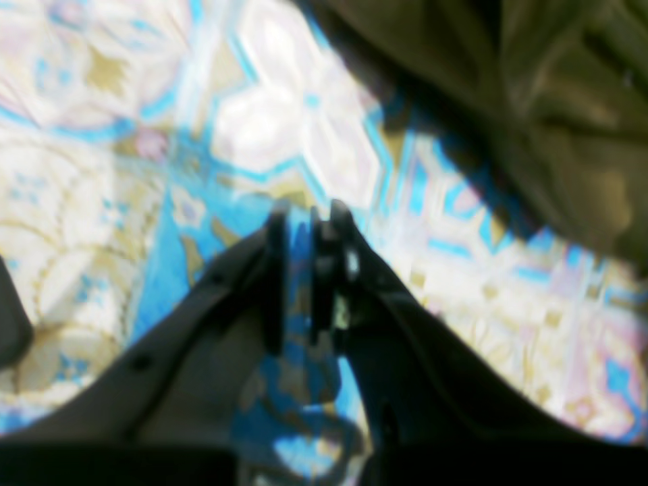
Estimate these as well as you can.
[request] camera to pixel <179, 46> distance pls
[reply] 0.130 meters
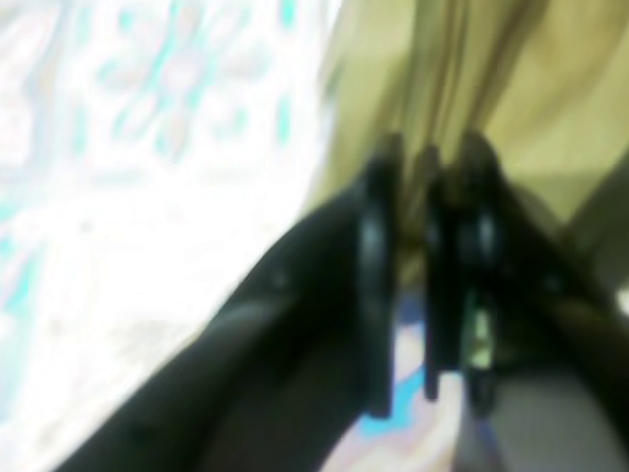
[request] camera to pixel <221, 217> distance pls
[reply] 0.213 meters
